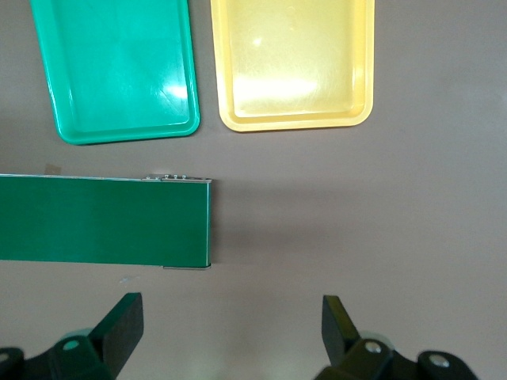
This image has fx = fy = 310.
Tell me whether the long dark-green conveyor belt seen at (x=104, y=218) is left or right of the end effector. Left.
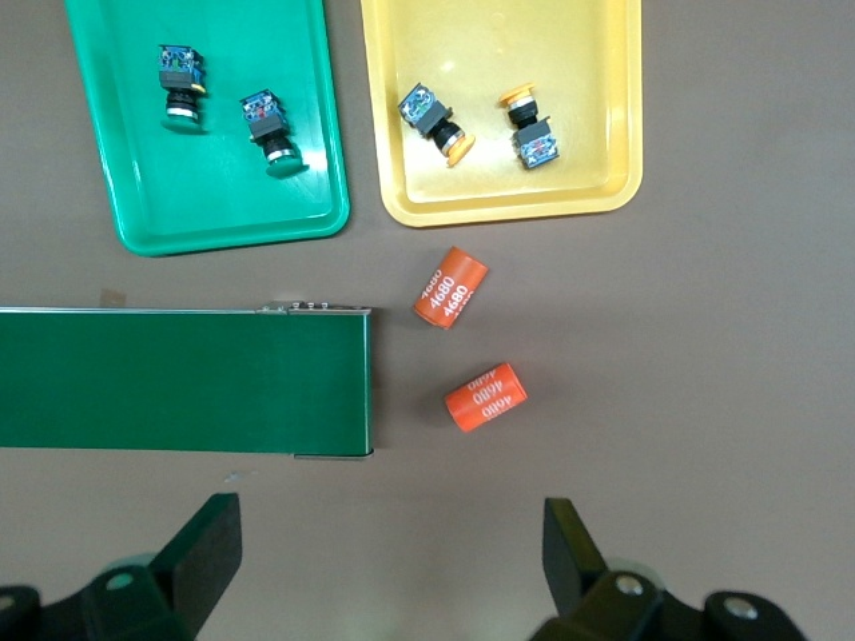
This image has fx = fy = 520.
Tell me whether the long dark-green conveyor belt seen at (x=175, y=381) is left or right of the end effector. Left.
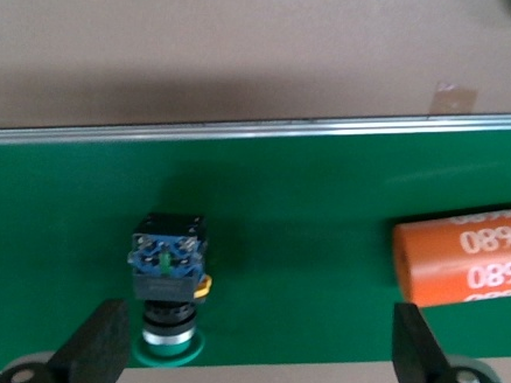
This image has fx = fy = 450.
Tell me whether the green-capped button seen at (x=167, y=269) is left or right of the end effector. Left.
